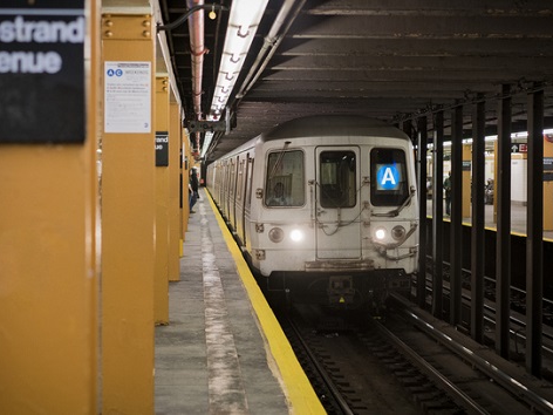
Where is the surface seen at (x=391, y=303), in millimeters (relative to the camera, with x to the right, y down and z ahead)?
(2056, 1702, 12923)

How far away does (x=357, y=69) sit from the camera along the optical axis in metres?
8.14

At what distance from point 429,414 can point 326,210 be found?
3.29 m

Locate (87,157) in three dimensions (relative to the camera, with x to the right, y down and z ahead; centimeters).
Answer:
(-64, -17, 245)

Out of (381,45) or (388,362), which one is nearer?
(381,45)

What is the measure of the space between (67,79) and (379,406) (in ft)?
20.4

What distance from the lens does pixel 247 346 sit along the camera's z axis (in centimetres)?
690

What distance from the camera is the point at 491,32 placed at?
6.26 m

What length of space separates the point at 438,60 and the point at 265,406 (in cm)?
445

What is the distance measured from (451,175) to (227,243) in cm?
598

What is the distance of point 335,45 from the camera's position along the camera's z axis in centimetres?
709

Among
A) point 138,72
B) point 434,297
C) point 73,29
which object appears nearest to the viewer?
point 73,29

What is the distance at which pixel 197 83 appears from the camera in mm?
9809

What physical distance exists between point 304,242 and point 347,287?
875 millimetres

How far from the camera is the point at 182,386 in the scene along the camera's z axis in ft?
18.4

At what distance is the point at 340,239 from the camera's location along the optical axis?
982 centimetres

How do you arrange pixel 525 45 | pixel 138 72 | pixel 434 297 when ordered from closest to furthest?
pixel 138 72 → pixel 525 45 → pixel 434 297

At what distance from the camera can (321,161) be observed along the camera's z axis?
394 inches

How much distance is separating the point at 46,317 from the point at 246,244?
9.34 metres

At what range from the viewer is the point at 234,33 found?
19.3 ft

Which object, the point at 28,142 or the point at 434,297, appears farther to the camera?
the point at 434,297

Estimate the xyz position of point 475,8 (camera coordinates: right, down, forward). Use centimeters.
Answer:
(152, -152, 556)

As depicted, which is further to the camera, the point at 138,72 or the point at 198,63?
the point at 198,63
